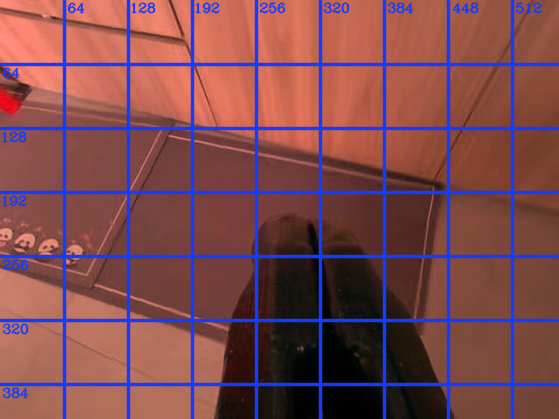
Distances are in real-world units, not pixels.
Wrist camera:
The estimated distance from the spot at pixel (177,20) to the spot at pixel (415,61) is 40.0 cm.
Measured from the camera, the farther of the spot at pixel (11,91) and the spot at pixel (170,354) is the spot at pixel (11,91).
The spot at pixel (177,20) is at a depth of 60.6 cm.
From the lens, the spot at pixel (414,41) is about 48.8 cm away.
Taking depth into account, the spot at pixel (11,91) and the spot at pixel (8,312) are 63.6 cm apart.
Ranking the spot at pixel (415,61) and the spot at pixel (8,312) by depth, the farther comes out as the spot at pixel (8,312).
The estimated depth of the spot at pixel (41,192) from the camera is 86.1 cm.
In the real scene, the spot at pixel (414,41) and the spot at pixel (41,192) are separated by 88.0 cm, point to point.
